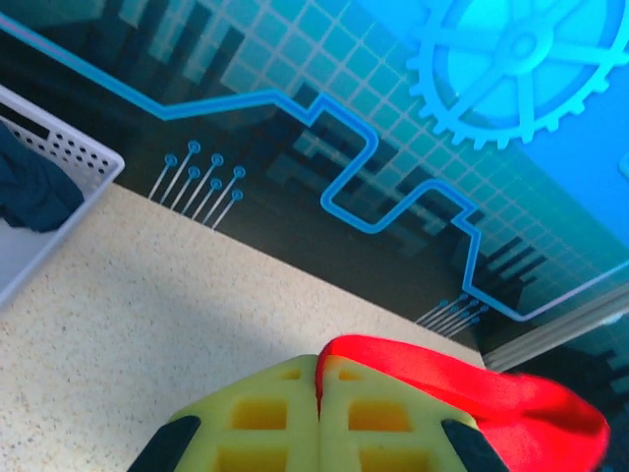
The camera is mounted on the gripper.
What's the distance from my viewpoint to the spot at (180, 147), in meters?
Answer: 0.543 m
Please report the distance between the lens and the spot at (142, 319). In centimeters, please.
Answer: 47.1 cm
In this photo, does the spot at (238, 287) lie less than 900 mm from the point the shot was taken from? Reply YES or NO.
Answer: YES
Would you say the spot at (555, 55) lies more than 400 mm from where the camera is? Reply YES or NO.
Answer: YES
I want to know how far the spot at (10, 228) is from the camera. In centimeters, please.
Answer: 43.2 cm
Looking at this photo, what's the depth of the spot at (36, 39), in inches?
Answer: 17.4 in
